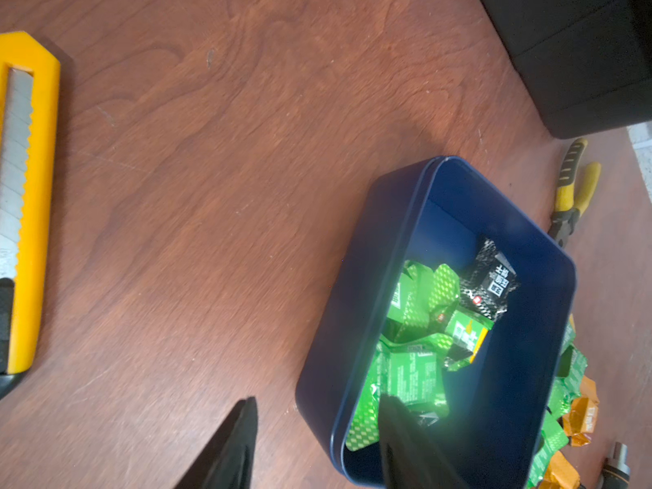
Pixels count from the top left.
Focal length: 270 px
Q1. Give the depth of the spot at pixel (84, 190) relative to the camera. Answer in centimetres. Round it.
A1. 14 centimetres

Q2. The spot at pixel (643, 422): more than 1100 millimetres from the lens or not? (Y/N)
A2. N

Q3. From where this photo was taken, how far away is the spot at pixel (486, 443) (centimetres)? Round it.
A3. 23 centimetres

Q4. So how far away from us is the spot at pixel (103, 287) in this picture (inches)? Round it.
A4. 6 inches

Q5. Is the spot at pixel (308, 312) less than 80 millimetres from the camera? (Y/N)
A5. N

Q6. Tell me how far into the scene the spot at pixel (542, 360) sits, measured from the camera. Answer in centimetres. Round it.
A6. 23 centimetres

